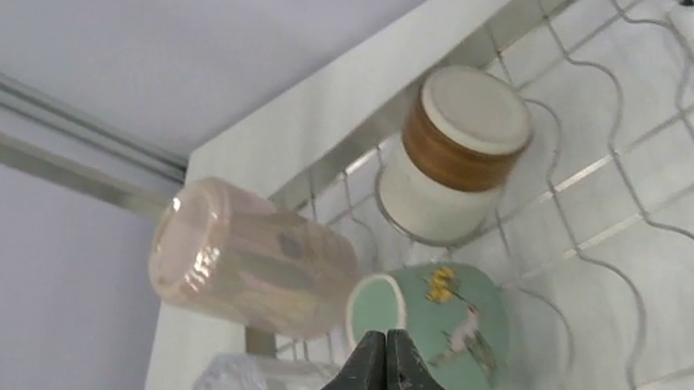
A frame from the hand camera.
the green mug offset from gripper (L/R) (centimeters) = 3.1 right
